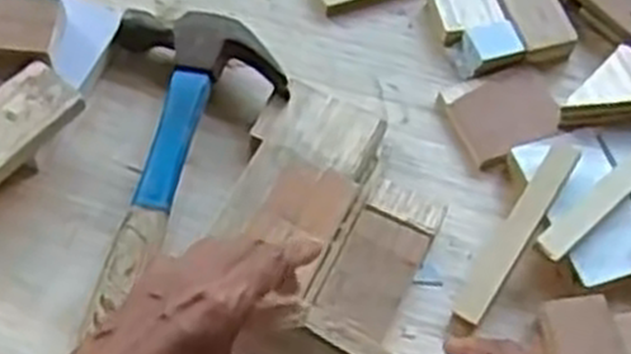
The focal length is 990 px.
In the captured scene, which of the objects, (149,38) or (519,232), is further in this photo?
(149,38)

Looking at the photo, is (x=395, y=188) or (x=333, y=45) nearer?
(x=395, y=188)

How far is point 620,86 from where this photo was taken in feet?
1.913

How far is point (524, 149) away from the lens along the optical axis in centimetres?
56.8

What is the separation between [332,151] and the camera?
22.21 inches

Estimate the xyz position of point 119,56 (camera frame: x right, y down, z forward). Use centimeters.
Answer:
(-12.0, -7.4, 60.3)

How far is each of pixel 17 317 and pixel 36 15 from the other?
177 mm

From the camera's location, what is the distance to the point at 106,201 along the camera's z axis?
0.560 meters

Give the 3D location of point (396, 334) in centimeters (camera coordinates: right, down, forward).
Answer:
(4.3, 8.4, 53.4)

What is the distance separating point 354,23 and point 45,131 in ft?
0.683

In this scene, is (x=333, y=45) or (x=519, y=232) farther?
(x=333, y=45)

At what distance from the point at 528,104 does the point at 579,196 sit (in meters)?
0.073

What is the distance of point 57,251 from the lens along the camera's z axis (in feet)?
1.773

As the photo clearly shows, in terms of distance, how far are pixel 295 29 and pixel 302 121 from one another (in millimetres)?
80

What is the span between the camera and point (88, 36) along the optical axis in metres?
0.614

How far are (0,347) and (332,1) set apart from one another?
0.290 metres

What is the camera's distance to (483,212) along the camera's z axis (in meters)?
0.569

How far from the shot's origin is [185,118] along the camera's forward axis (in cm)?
56.3

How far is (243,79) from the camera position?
59.4 cm

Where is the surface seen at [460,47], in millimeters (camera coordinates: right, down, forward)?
(90, -81, 617)

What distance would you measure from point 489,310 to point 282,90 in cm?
17.2
